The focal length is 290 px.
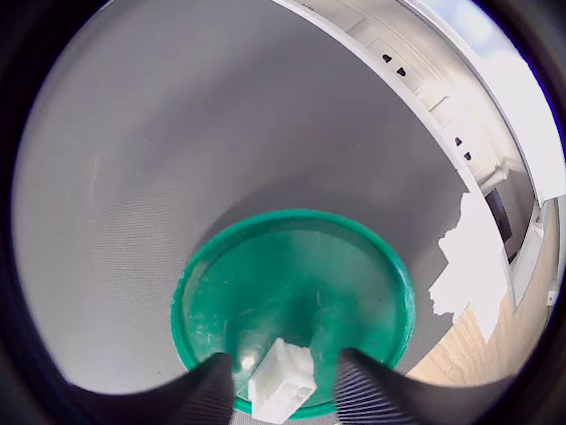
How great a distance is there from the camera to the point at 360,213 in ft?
0.286

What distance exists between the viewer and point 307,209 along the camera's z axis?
0.082 m

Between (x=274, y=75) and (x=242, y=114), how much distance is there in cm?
1.8

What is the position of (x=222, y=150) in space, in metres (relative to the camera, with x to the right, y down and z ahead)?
(-0.019, -0.019, 0.085)

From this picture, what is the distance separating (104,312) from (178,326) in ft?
0.132

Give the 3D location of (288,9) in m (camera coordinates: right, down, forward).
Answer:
(0.001, -0.085, 0.085)

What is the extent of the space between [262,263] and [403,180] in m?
0.053

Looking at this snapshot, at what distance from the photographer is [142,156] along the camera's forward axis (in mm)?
83

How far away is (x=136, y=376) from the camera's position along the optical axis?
0.083 m

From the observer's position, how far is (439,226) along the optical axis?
8.9 cm

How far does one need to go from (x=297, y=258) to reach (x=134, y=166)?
0.063 metres

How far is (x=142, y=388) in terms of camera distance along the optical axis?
8.3 cm

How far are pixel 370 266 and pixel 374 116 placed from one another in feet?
0.164

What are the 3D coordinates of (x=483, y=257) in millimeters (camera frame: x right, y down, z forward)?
(87, 20, 90)

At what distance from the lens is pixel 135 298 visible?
0.274 feet

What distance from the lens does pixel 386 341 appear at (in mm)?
85

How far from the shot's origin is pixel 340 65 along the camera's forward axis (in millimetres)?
87

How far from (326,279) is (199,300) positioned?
4.1 cm
